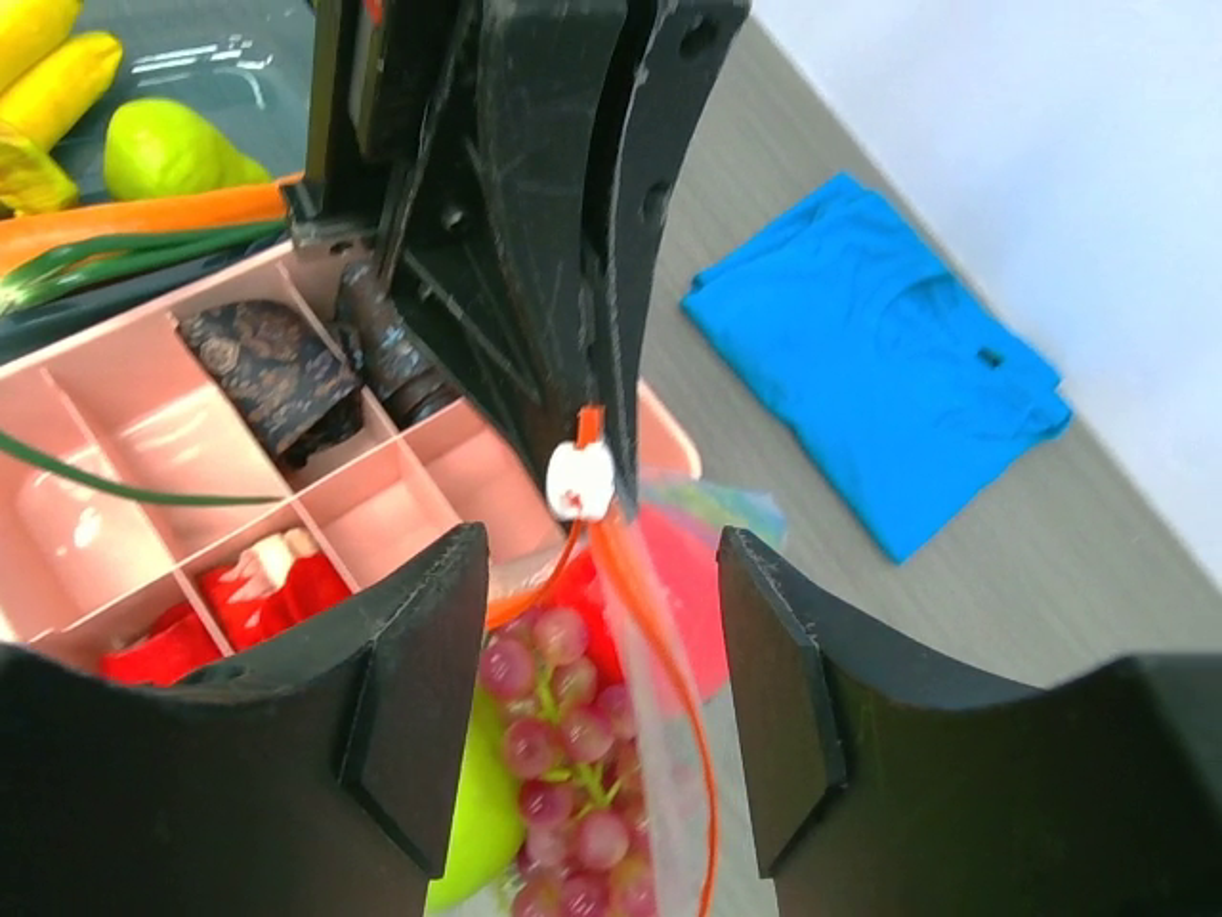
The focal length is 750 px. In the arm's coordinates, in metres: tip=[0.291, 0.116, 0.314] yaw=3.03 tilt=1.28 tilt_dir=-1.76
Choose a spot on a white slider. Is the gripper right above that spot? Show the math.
White slider: pixel (583, 480)
Where the gripper would land: (521, 634)
Error right in the image ≈ -0.004 m
Error up in the image ≈ 0.015 m
Image right, in the arm's axes = (cos(yaw), sin(yaw)) = (cos(3.03), sin(3.03)) = (-0.994, 0.111)
Image up, in the arm's axes = (-sin(yaw), cos(yaw)) = (-0.111, -0.994)
Move = error right × image right + error up × image up = -0.004 × (-0.994, 0.111) + 0.015 × (-0.111, -0.994) = (0.002, -0.015) m
Goal = tip + move = (0.291, 0.116) + (0.002, -0.015) = (0.293, 0.101) m
Length of the move = √(0.002² + (-0.015)²) = 0.015 m
Lined up (within 0.02 m)? 0.015 < 0.02, so yes
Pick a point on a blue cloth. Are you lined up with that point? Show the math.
Blue cloth: pixel (881, 363)
Where the gripper would land: (521, 634)
Error right in the image ≈ 0.272 m
Error up in the image ≈ 0.232 m
Image right, in the arm's axes = (cos(yaw), sin(yaw)) = (cos(3.03), sin(3.03)) = (-0.994, 0.111)
Image up, in the arm's axes = (-sin(yaw), cos(yaw)) = (-0.111, -0.994)
Move = error right × image right + error up × image up = 0.272 × (-0.994, 0.111) + 0.232 × (-0.111, -0.994) = (-0.296, -0.200) m
Goal = tip + move = (0.291, 0.116) + (-0.296, -0.200) = (-0.005, -0.084) m
Length of the move = √((-0.296)² + (-0.200)²) = 0.357 m
Lined up (within 0.02 m)? 0.357 ≥ 0.02, so no
